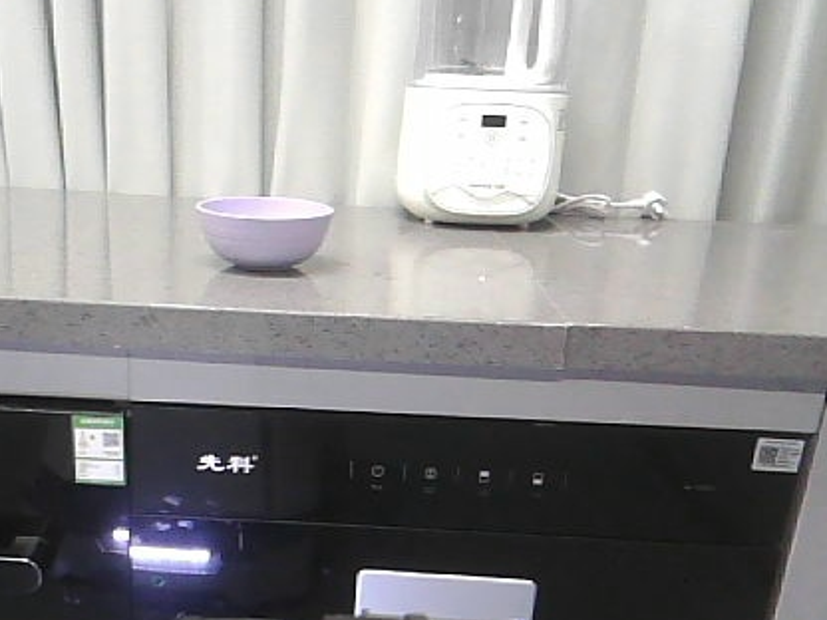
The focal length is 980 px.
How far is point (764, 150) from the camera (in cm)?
136.0
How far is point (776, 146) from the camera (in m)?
1.350
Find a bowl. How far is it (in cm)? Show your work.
Pixel: (251, 231)
Edge pixels: (205, 233), (325, 233)
Size in pixels = 325 − 205 = 120 px
Real size ≈ 11.3 cm
Distance from the camera = focal length × real size / size in pixels = 980 × 11.3 / 120 = 92.3 cm
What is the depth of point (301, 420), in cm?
85.1
